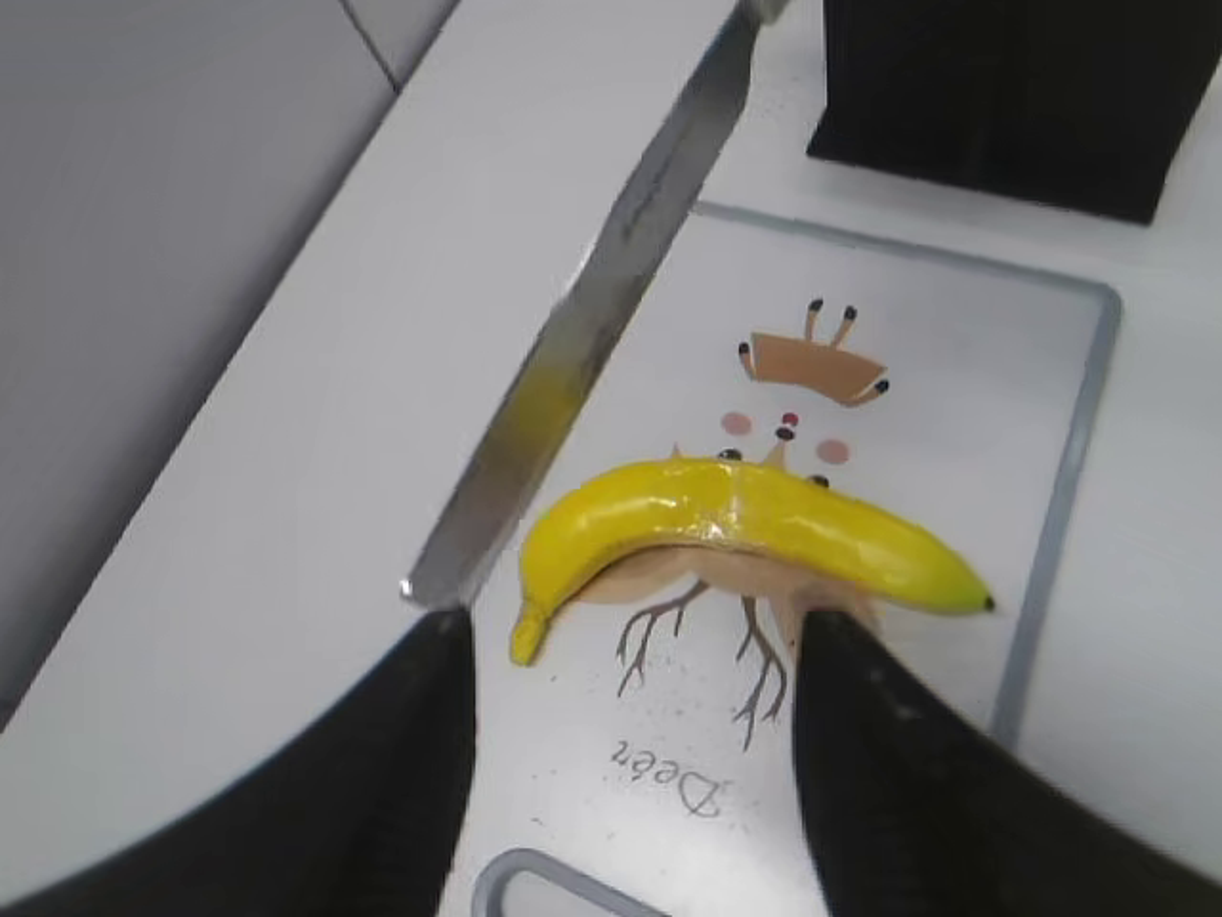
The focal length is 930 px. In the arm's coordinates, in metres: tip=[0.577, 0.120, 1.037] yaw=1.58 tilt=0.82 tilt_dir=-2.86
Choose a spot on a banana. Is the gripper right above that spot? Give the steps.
Banana: pixel (745, 524)
Where the gripper would land: (817, 799)
Error right in the picture: about -0.016 m
Error up in the picture: about 0.096 m
Picture right, in the arm's axes = (cos(yaw), sin(yaw)) = (cos(1.58), sin(1.58)) = (-0.009, 1.000)
Picture up, in the arm's axes = (-sin(yaw), cos(yaw)) = (-1.000, -0.009)
Move = error right * picture right + error up * picture up = -0.016 * (-0.009, 1.000) + 0.096 * (-1.000, -0.009) = (-0.096, -0.017) m
New position = tip + move = (0.577, 0.120) + (-0.096, -0.017) = (0.481, 0.103) m
Length of the move = sqrt((-0.096)^2 + (-0.017)^2) = 0.097 m
Lined up (within 0.02 m)? 0.097 >= 0.02, so no
